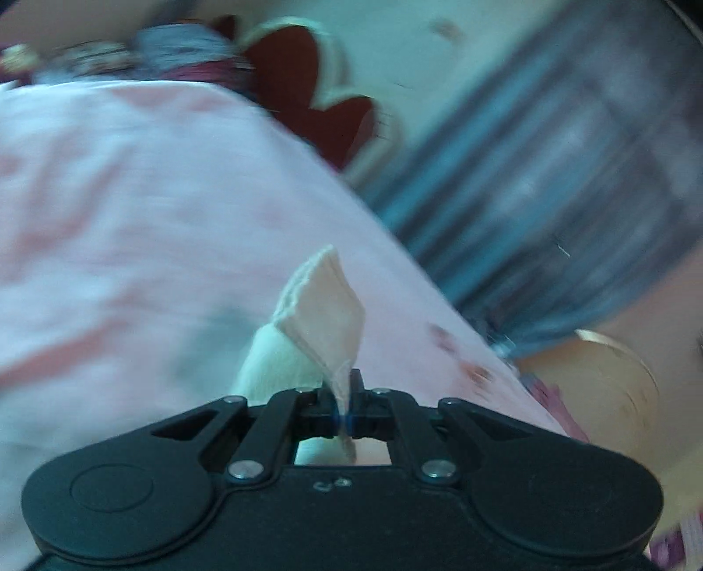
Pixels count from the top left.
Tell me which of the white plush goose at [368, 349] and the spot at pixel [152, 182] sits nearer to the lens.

No white plush goose visible

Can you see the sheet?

Yes

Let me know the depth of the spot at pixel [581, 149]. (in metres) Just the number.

1.070

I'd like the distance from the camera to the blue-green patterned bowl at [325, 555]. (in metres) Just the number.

Not found

